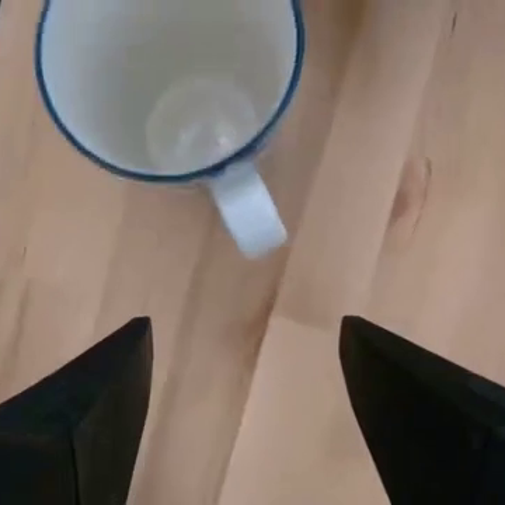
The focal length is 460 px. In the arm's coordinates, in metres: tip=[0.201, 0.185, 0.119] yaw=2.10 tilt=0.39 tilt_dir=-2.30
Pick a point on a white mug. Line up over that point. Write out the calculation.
White mug: pixel (170, 72)
Where the gripper would land: (259, 294)
Gap right in the image ≈ -0.046 m
Gap up in the image ≈ 0.112 m
Image right, in the arm's axes = (cos(yaw), sin(yaw)) = (cos(2.10), sin(2.10)) = (-0.505, 0.863)
Image up, in the arm's axes = (-sin(yaw), cos(yaw)) = (-0.863, -0.505)
Move = gap right × image right + gap up × image up = -0.046 × (-0.505, 0.863) + 0.112 × (-0.863, -0.505) = (-0.073, -0.096) m
Goal = tip + move = (0.201, 0.185) + (-0.073, -0.096) = (0.128, 0.089) m
Length of the move = √((-0.073)² + (-0.096)²) = 0.121 m
Already lined up (within 0.02 m)? 0.121 ≥ 0.02, so no
